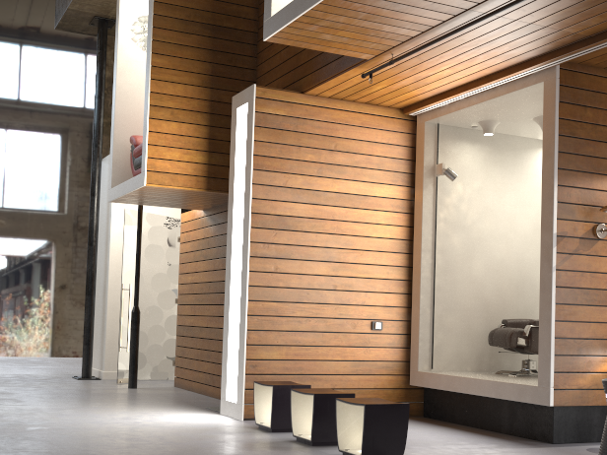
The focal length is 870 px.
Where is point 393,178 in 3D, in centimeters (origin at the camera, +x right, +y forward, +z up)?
(89, 869, 48)

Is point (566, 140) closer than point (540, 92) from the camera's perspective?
Yes

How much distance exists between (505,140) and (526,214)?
799 millimetres

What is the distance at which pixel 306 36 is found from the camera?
6.68 metres

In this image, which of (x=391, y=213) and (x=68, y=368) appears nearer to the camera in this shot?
(x=391, y=213)

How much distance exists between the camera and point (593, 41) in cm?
643

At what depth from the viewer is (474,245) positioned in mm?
8831

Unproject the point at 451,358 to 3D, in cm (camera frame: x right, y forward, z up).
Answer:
(147, 861, -131)

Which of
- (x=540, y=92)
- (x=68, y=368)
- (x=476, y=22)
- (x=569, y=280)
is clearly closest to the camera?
(x=476, y=22)

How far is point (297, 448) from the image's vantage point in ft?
20.4

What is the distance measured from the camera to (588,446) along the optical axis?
687cm

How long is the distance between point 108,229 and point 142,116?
8.31ft

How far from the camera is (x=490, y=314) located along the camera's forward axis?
8849 millimetres

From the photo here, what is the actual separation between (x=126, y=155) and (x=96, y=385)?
302 cm

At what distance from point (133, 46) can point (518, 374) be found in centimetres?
578

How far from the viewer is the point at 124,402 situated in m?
9.07

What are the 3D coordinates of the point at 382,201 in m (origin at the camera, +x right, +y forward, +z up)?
(0.78, 8.61, 0.25)

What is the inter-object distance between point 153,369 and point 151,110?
4.41 metres

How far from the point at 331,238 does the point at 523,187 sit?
225 centimetres

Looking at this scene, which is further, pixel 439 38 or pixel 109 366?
pixel 109 366

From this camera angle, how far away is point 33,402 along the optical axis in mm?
8757

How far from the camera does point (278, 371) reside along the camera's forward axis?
7.99 m

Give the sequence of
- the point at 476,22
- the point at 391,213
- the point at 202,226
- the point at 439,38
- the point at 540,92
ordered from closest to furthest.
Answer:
the point at 476,22, the point at 439,38, the point at 540,92, the point at 391,213, the point at 202,226
